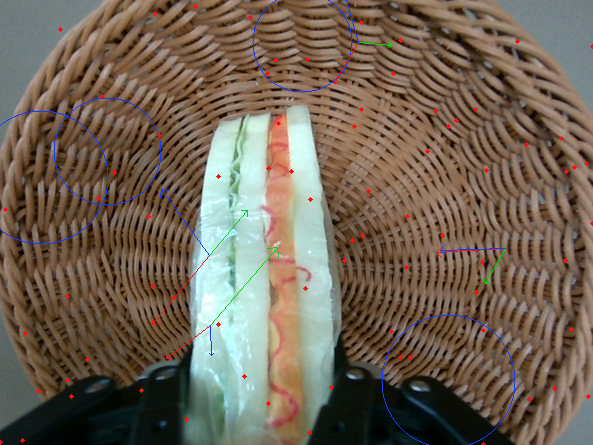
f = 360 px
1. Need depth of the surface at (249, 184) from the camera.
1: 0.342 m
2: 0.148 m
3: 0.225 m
2
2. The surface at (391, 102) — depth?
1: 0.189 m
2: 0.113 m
1
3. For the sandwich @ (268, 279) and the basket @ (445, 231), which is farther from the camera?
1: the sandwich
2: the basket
2
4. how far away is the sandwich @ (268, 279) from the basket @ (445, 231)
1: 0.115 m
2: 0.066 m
1
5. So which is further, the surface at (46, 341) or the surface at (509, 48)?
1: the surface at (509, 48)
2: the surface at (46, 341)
2
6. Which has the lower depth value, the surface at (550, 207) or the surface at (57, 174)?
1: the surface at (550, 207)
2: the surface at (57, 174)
1
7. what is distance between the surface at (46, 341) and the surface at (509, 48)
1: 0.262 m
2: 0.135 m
1
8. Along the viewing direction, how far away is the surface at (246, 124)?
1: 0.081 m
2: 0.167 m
2
